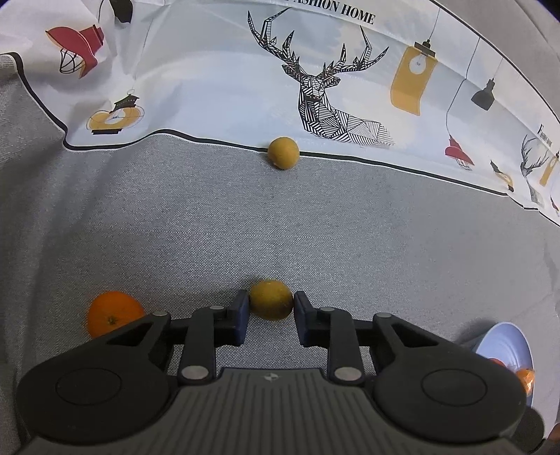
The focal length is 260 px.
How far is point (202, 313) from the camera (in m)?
0.10
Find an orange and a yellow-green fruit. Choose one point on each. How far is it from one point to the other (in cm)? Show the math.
Orange: pixel (113, 308), depth ≈ 12.0 cm
Yellow-green fruit: pixel (271, 299), depth ≈ 14.1 cm
Gap across the image ≈ 8.7 cm
Depth gap = 14.1 - 12.0 = 2.1 cm
Straight-line distance = sqrt(gap across the image^2 + depth gap^2) = sqrt(8.7^2 + 2.1^2) = 8.9 cm
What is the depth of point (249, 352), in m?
0.16
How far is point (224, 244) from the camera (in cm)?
18.4
